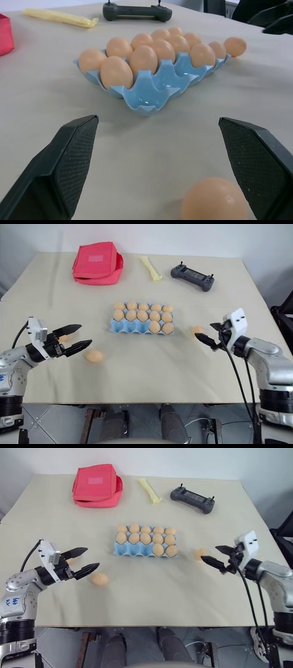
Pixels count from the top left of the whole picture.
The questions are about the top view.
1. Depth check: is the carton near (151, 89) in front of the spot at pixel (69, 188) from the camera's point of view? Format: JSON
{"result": false}
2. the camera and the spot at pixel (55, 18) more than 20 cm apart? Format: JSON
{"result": true}
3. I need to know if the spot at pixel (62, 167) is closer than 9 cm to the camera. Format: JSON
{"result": true}
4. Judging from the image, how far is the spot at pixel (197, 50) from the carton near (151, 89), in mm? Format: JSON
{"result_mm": 115}
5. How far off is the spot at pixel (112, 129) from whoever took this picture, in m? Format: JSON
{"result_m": 0.189}
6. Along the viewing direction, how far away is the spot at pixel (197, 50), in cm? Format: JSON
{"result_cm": 27.0}
